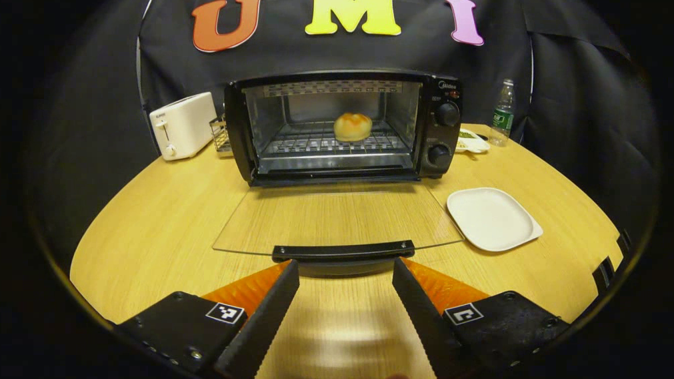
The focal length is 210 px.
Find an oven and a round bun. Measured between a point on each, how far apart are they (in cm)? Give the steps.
Oven: pixel (289, 110), depth ~ 46.6 cm
Round bun: pixel (351, 127), depth ~ 34.9 cm
Offset across the image ~ 16.6 cm
Depth offset = 46.6 - 34.9 = 11.7 cm
Total distance = sqrt(offset across the image**2 + depth offset**2) = sqrt(16.6**2 + 11.7**2) = 20.3 cm
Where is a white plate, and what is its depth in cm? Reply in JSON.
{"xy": [497, 223], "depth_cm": 23.9}
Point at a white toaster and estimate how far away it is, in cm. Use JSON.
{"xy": [183, 119], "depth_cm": 37.2}
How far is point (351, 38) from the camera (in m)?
0.585
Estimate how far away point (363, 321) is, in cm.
14.5
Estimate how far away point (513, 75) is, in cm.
64.4
